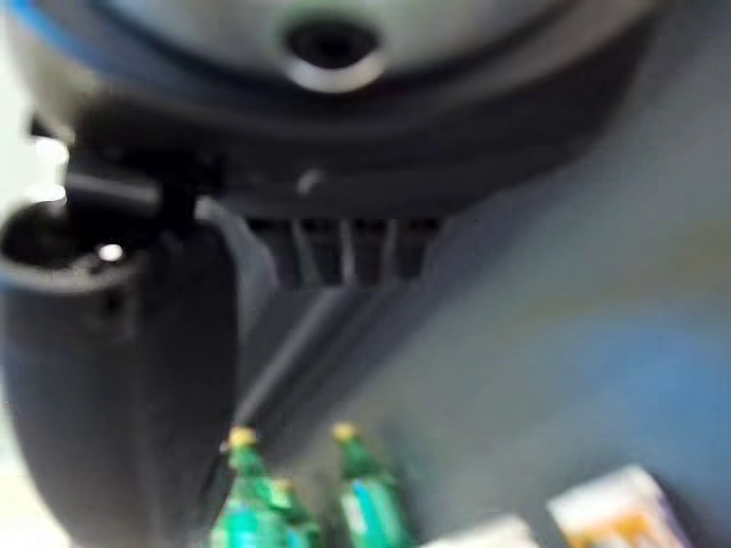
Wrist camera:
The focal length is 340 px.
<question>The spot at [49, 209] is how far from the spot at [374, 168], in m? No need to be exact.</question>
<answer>0.05m.</answer>
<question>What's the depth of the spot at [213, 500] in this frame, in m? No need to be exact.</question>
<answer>0.11m.</answer>
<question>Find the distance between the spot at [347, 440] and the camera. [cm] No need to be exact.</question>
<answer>42cm.</answer>
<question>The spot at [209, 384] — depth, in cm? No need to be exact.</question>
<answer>7cm.</answer>
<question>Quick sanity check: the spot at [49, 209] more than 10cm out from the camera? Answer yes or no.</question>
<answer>No.</answer>
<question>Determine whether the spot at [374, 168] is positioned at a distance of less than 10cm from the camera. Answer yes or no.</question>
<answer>Yes.</answer>
